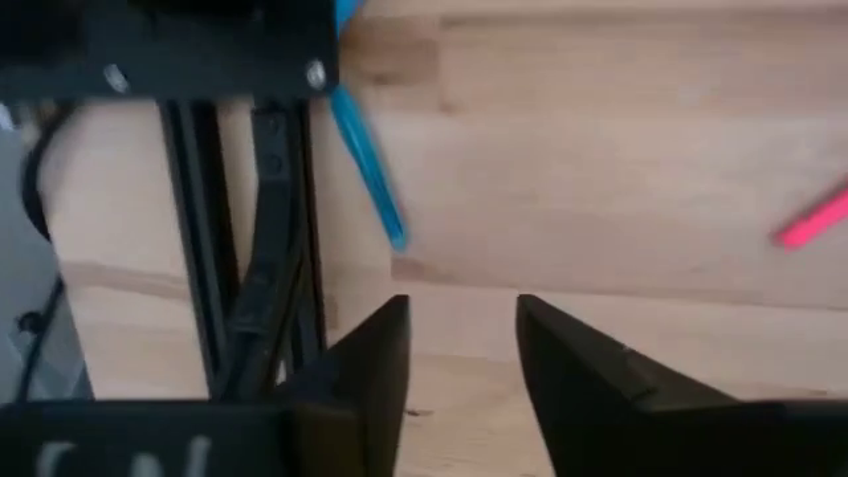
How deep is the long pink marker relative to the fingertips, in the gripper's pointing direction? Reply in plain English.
The remaining forward travel before the fingers are even with the long pink marker is 9.8 centimetres.
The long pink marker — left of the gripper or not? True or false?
false
